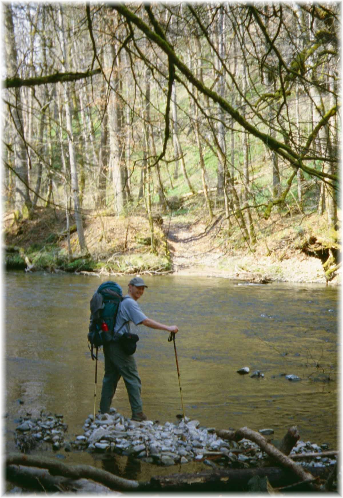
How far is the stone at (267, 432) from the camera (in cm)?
611.7
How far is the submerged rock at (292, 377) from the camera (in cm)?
846.1
